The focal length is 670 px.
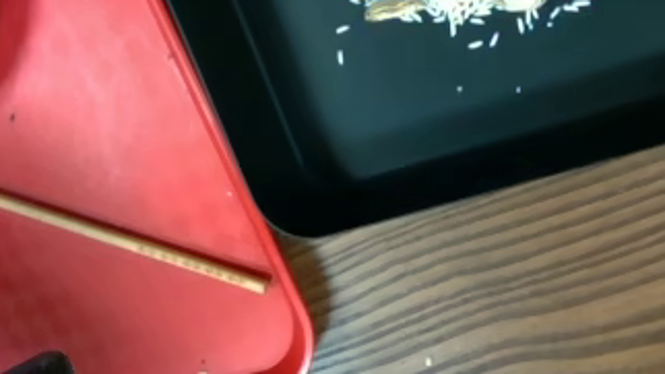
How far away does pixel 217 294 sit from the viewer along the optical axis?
1.226 ft

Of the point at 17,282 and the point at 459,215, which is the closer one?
the point at 459,215

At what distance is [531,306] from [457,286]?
38mm

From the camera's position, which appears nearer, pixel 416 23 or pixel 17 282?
pixel 416 23

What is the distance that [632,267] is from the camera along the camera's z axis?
30.6 centimetres

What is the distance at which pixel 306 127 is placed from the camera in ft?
1.062

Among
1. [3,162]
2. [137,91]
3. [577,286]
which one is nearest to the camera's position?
[577,286]

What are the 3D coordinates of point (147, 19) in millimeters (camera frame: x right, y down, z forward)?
(-88, -81, 327)

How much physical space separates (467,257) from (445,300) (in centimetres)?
2.7

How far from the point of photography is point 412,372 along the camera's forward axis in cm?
36.0

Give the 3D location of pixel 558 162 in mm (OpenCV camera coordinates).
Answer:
(97, -11, 278)

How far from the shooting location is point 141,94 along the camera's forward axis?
342mm

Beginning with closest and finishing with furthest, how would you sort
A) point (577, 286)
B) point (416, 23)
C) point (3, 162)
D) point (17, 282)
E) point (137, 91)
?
point (416, 23)
point (577, 286)
point (137, 91)
point (3, 162)
point (17, 282)

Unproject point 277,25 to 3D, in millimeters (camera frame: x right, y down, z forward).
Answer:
(-24, -75, 309)

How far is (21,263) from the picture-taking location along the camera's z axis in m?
0.402

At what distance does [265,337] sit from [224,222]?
0.228 feet

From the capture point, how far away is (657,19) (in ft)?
0.860

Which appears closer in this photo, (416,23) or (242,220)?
(416,23)

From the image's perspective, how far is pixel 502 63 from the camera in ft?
0.939

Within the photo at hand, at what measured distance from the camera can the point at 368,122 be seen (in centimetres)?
31.4

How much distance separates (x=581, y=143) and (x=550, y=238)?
0.054 metres
